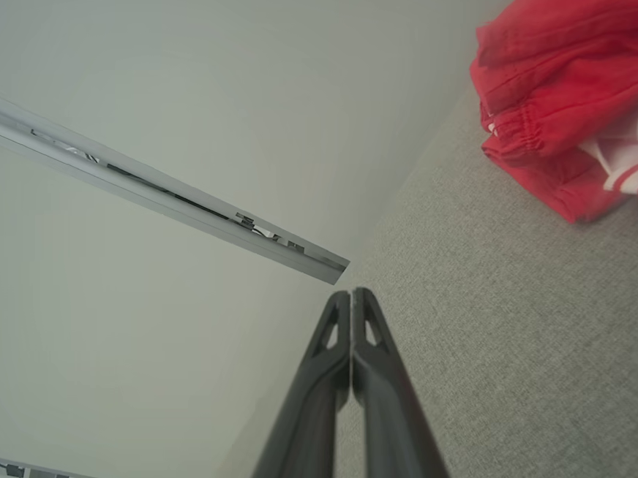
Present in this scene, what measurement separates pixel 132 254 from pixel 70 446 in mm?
639

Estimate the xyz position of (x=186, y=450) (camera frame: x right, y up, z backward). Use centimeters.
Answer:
(-37.5, -59.7, -99.1)

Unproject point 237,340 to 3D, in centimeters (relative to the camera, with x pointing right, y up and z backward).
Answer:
(-19.2, -24.1, -84.7)

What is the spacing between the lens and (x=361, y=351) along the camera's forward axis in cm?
7.8

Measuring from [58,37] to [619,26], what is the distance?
27.99 inches

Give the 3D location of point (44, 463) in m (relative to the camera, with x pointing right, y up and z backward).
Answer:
(-0.761, -0.619, -0.978)

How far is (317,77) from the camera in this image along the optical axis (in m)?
0.618

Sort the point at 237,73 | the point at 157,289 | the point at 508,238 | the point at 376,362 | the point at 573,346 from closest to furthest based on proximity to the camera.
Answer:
1. the point at 376,362
2. the point at 573,346
3. the point at 508,238
4. the point at 237,73
5. the point at 157,289

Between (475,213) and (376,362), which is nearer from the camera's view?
(376,362)

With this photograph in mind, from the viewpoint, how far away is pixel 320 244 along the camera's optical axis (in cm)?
74.9

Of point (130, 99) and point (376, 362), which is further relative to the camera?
point (130, 99)

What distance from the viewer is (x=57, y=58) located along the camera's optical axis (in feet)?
1.958

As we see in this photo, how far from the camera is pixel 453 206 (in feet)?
0.968

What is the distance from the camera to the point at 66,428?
929 millimetres

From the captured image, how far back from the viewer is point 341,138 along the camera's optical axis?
2.173 ft

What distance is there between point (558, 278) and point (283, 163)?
562mm

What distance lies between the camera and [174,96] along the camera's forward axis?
63.0 centimetres

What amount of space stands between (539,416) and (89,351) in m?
0.940

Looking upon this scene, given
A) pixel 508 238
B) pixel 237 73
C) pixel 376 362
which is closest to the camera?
pixel 376 362

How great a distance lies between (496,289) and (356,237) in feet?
1.769

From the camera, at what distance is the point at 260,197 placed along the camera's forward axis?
2.319 ft

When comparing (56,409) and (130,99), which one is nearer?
(130,99)

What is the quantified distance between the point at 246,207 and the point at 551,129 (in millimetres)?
593
